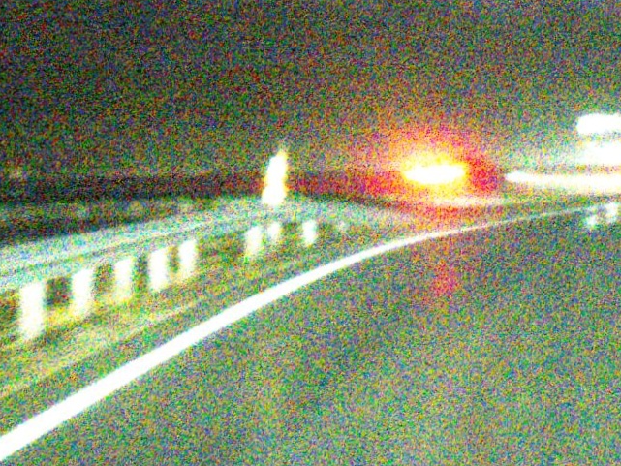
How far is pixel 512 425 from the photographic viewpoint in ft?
28.7

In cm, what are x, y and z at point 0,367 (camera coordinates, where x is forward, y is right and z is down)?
(1091, -205, 85)

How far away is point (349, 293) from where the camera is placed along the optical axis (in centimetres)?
1654

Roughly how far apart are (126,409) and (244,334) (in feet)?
12.2

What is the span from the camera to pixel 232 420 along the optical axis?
8753 millimetres

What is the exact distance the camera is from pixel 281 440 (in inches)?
333

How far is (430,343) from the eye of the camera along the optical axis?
12.2m

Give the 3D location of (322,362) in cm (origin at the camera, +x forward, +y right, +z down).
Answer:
(1091, 9, 85)

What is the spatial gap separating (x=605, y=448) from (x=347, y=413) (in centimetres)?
164

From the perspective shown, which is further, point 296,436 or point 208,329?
point 208,329

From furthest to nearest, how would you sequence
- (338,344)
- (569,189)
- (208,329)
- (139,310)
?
(569,189), (139,310), (208,329), (338,344)

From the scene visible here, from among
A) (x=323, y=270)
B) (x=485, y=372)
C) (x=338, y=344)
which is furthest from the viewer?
(x=323, y=270)

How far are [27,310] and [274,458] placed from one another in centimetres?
742

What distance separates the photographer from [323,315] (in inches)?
558

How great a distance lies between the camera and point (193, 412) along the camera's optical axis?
9308mm

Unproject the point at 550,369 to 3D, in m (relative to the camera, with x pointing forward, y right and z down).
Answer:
(10.71, 1.65, 0.90)

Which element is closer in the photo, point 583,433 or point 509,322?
point 583,433

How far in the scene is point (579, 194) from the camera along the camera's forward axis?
4480 centimetres

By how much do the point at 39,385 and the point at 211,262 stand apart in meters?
10.5

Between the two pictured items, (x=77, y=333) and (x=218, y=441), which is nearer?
(x=218, y=441)

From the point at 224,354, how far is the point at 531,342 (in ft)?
7.98

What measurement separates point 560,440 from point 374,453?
1.12 meters

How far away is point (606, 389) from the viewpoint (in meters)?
9.80
